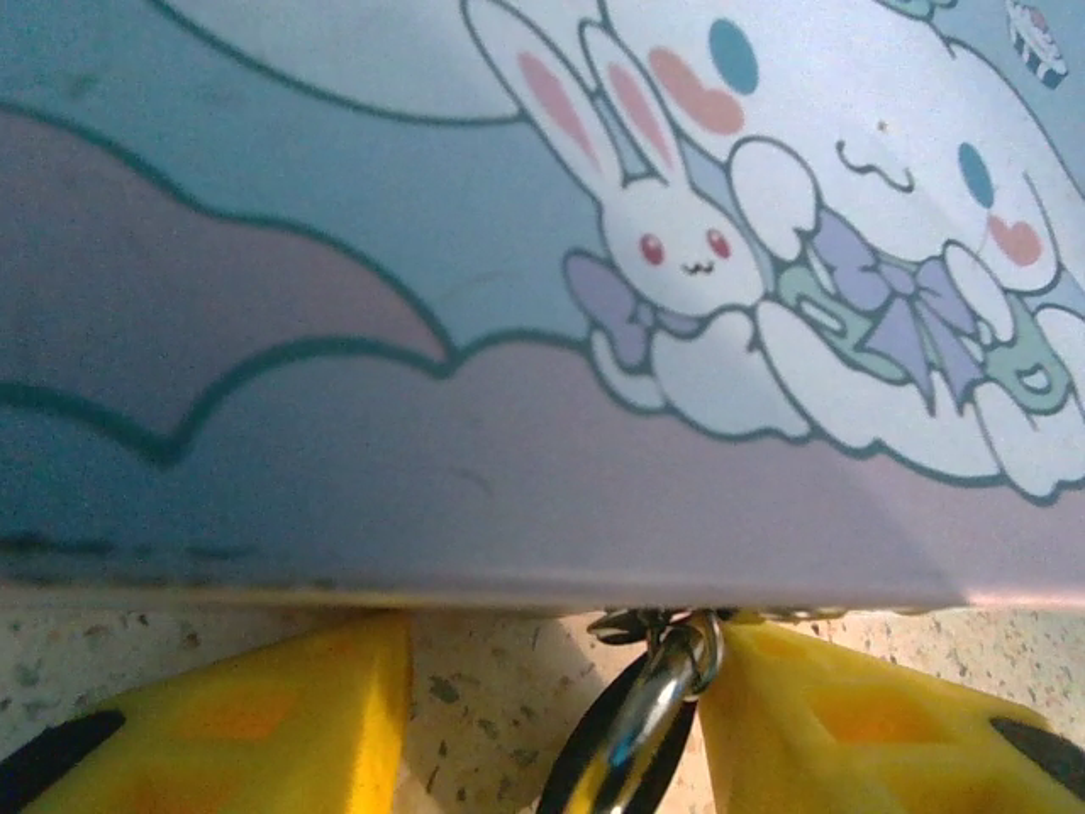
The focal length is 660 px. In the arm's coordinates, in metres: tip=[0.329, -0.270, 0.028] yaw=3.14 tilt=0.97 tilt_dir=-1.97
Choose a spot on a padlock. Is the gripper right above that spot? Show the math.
Padlock: at (641, 721)
Spot straight below the gripper: (503, 652)
Offset right in the image ≈ 0.004 m
Offset up in the image ≈ -0.009 m
Image right, in the arm's axes = (cos(yaw), sin(yaw)) = (cos(3.14), sin(3.14)) = (-1.000, 0.002)
Image up, in the arm's axes = (-sin(yaw), cos(yaw)) = (-0.002, -1.000)
Move = offset right · image right + offset up · image up = 0.004 · (-1.000, 0.002) + (-0.009) · (-0.002, -1.000) = (-0.004, 0.009) m
New position = tip + move = (0.329, -0.270) + (-0.004, 0.009) = (0.325, -0.261) m
Length of the move = √((-0.004)² + 0.009²) = 0.010 m
Lined up (within 0.02 m)? 0.010 < 0.02, so yes
